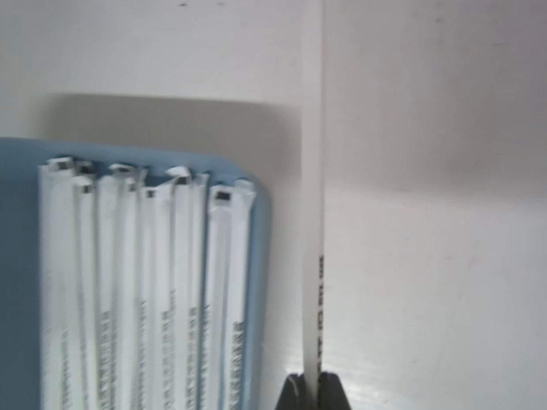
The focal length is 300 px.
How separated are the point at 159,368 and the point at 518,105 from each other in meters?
0.265

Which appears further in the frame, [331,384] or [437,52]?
[437,52]

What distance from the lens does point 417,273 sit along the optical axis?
16.4cm

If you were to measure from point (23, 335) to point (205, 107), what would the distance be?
0.202m

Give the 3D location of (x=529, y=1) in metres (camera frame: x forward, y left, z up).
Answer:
(0.146, -0.132, 0.098)

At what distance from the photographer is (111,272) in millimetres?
213

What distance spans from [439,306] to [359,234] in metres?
0.061

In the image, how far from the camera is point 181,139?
202 mm

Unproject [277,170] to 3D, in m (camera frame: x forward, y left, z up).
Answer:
(0.185, -0.004, 0.020)

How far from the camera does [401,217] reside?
165 mm

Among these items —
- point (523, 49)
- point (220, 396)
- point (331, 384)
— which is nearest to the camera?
point (331, 384)

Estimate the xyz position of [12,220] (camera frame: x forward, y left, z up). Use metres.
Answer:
(0.220, 0.175, -0.010)

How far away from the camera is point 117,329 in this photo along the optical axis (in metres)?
0.215

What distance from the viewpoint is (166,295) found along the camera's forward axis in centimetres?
20.3

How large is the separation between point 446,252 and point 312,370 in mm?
114

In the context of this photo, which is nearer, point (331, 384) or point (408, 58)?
point (331, 384)

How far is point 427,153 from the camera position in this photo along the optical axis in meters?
0.161

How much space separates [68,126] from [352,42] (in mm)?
198

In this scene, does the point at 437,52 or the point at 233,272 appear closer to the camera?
the point at 437,52

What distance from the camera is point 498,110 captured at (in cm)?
15.1

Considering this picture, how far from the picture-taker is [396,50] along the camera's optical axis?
16.4 centimetres

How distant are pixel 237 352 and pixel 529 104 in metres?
0.216

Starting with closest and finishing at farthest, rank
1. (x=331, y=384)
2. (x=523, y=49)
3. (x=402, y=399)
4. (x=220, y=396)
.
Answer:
1. (x=331, y=384)
2. (x=523, y=49)
3. (x=402, y=399)
4. (x=220, y=396)
